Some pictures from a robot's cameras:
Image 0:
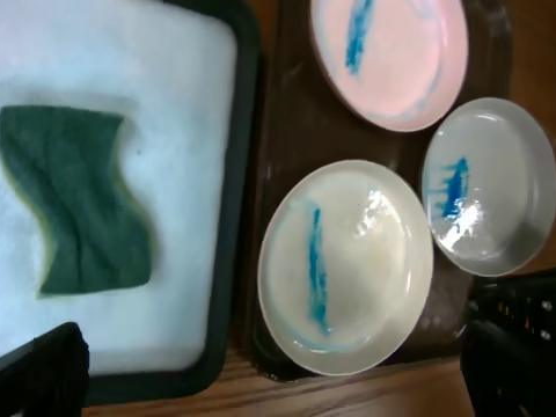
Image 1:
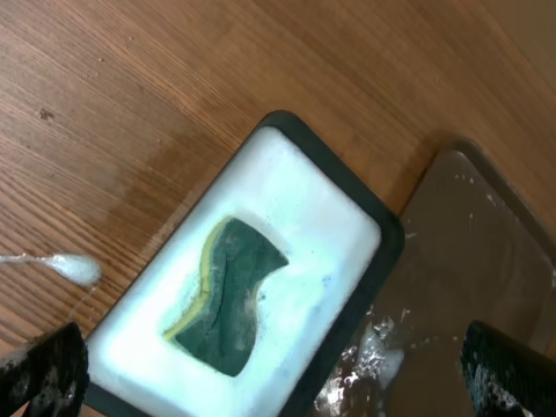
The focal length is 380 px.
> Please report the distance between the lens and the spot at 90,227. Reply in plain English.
Roughly 292 millimetres from the viewpoint.
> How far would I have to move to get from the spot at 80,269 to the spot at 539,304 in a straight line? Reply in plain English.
560 millimetres
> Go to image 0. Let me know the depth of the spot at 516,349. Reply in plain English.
Maybe 77 millimetres.
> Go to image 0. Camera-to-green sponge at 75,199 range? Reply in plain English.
It's roughly 229 millimetres from the lens.
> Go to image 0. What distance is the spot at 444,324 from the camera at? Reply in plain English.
About 393 millimetres.
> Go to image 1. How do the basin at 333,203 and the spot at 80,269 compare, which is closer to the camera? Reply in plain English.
The spot at 80,269.
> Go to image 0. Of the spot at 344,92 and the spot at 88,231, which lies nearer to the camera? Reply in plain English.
The closer one is the spot at 88,231.
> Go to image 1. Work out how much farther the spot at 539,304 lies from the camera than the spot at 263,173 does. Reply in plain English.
The gap is 161 millimetres.
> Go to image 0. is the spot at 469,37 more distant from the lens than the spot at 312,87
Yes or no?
Yes.
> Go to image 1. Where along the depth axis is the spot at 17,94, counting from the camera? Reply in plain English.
Depth: 278 millimetres.
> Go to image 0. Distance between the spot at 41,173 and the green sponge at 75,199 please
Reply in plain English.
They're about 24 millimetres apart.
